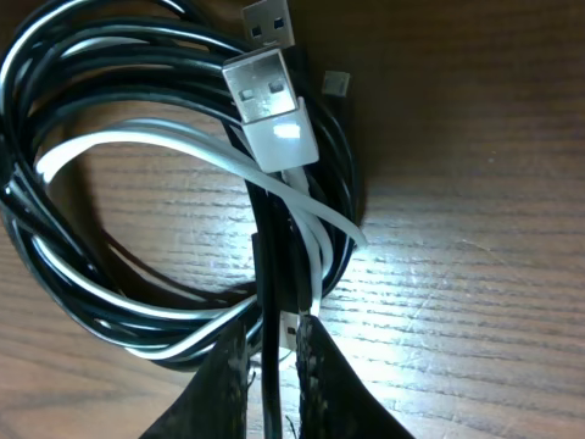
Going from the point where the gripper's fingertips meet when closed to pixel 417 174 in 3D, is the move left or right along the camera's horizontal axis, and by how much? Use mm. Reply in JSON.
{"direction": "right", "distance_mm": 42}

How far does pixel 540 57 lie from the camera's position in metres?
0.098

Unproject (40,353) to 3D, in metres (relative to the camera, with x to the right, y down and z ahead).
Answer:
(-0.114, 0.060, 0.170)

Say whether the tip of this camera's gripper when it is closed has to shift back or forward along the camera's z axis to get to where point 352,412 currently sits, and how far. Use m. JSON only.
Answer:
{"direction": "back", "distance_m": 0.035}

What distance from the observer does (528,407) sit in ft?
0.432

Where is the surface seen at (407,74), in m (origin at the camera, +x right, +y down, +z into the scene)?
(0.029, -0.037, 0.104)

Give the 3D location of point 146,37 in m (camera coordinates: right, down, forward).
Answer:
(-0.039, -0.049, 0.103)

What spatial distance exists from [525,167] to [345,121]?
0.158ft

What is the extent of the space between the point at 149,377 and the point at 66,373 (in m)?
0.044

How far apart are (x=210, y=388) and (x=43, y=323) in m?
0.137

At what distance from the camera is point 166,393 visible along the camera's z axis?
0.162 metres

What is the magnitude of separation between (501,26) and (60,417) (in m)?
0.232

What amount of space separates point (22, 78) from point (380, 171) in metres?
0.107

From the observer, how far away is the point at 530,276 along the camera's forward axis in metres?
0.116

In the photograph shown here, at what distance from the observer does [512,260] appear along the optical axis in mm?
116

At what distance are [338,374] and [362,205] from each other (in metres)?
0.059

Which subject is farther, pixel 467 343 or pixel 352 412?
pixel 467 343

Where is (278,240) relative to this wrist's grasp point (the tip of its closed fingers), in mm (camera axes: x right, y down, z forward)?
(3, -28, 18)

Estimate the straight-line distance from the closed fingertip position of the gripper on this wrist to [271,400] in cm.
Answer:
1.6

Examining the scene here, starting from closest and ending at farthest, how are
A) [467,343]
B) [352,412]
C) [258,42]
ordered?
1. [352,412]
2. [258,42]
3. [467,343]

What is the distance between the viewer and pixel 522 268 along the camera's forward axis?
0.116 meters

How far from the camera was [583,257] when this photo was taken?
112mm

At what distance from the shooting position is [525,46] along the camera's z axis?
0.097 meters

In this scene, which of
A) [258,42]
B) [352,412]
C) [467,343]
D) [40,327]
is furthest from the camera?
[40,327]

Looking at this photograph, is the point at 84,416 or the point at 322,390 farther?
the point at 84,416

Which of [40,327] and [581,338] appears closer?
[581,338]

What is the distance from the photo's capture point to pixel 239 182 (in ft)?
0.403
